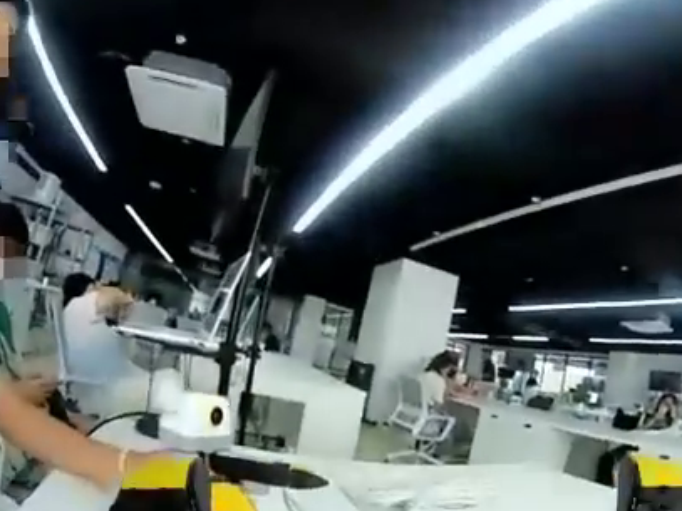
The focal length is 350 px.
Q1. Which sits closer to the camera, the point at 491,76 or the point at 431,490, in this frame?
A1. point at 431,490

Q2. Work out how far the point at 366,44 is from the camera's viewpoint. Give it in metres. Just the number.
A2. 2.10

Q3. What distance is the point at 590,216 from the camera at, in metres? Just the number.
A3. 2.82

